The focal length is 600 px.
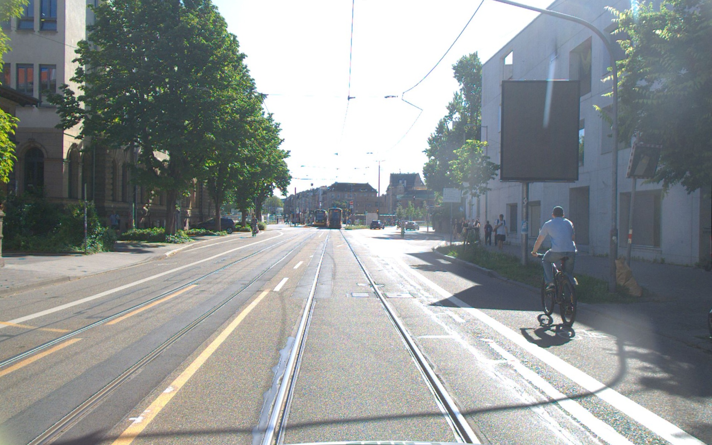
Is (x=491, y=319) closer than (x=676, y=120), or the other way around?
(x=491, y=319)

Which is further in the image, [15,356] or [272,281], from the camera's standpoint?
[272,281]

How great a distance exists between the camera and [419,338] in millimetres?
8056

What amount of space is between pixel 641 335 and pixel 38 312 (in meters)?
9.87

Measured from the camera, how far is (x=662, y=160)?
14.5 metres

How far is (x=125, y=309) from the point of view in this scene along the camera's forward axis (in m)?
10.3

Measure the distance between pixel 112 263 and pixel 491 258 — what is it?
1394 centimetres

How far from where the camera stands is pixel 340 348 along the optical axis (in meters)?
7.25

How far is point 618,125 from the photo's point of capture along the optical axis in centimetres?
1282

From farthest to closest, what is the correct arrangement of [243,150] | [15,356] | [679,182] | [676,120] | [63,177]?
[243,150]
[63,177]
[679,182]
[676,120]
[15,356]

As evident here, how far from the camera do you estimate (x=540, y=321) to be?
31.9 feet

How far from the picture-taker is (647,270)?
59.8ft

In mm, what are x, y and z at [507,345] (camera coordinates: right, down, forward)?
(1840, 1523, 7583)

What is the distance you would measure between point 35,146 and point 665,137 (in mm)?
35728

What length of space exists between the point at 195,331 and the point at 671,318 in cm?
761

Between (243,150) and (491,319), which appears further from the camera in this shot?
(243,150)

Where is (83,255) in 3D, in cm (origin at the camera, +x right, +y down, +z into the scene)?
(-1105, 140, 2375)

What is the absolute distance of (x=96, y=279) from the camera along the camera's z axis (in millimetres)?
16891

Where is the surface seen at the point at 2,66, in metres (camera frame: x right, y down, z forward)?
(-8.82, -3.56, 14.67)

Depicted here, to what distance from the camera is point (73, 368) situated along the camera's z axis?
6170 mm

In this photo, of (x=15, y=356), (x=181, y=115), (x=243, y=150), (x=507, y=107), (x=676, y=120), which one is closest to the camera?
(x=15, y=356)

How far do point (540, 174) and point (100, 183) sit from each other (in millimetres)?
32798

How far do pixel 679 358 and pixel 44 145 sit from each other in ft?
126
